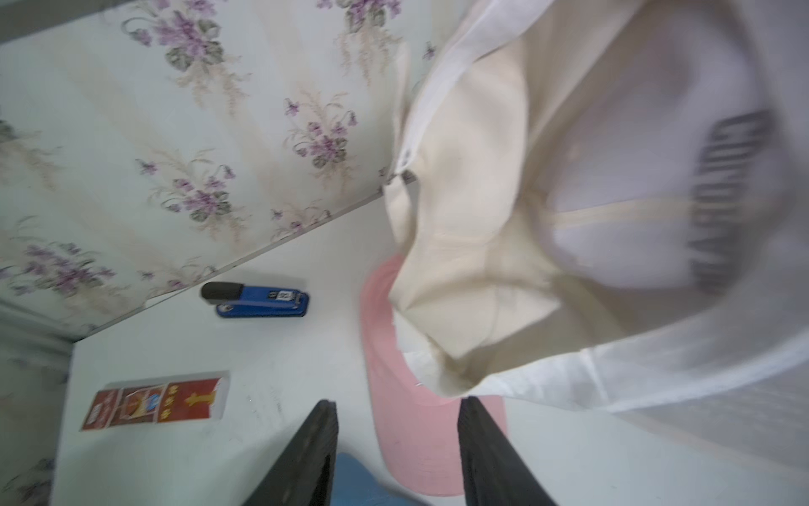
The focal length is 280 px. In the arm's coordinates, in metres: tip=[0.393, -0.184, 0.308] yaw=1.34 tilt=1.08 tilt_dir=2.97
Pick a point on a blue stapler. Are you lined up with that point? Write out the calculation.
Blue stapler: pixel (258, 300)
Where the gripper would land if lowered straight down: (429, 444)
Offset right in the image ≈ -0.243 m
Offset up in the image ≈ 0.172 m
Image right, in the arm's axes = (cos(yaw), sin(yaw)) = (cos(1.34), sin(1.34)) = (0.229, 0.973)
Image up, in the arm's axes = (-sin(yaw), cos(yaw)) = (-0.973, 0.229)
Move = offset right · image right + offset up · image up = -0.243 · (0.229, 0.973) + 0.172 · (-0.973, 0.229) = (-0.223, -0.197) m
Target = tip + move = (0.393, -0.184) + (-0.223, -0.197) = (0.170, -0.381) m
Length of the move = √((-0.223)² + (-0.197)²) = 0.298 m
Lined up (within 0.02 m)? 0.298 ≥ 0.02, so no
